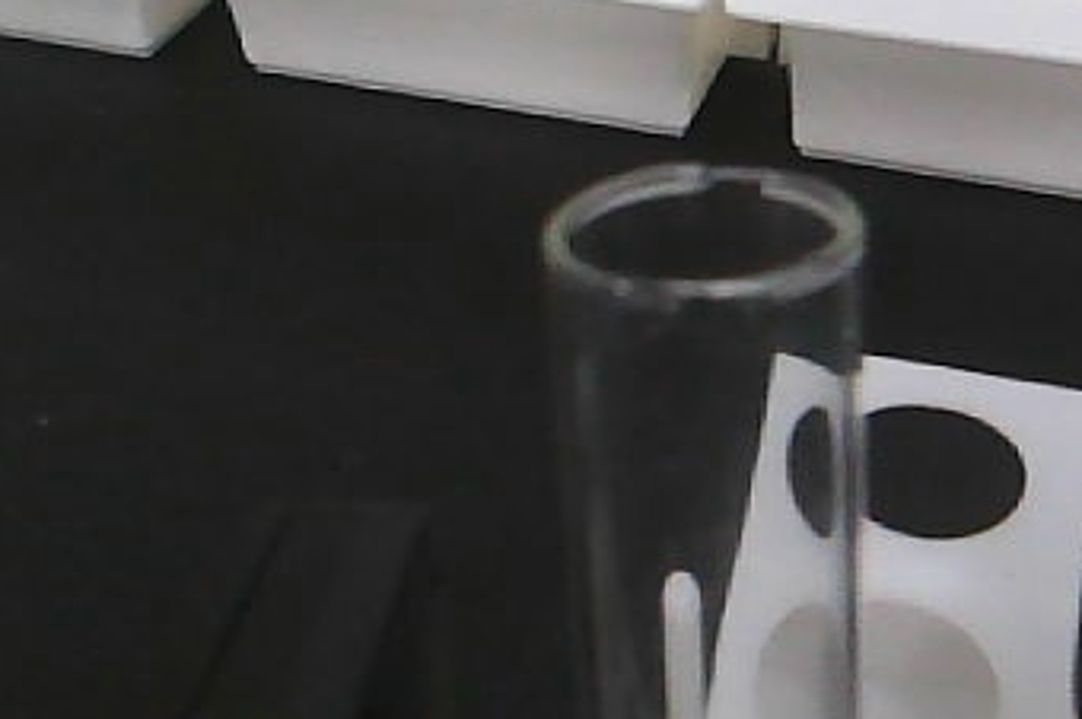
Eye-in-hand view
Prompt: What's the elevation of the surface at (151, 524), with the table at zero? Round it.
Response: 0 cm.

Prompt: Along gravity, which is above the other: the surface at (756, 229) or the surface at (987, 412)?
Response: The surface at (756, 229).

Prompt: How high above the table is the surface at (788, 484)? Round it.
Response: 15 cm.

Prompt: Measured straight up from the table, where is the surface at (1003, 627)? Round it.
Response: 10 cm.

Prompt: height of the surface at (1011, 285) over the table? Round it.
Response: 0 cm.

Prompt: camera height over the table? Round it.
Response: 23 cm.

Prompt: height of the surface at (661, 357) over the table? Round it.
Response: 17 cm.

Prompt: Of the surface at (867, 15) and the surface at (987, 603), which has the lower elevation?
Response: The surface at (867, 15).

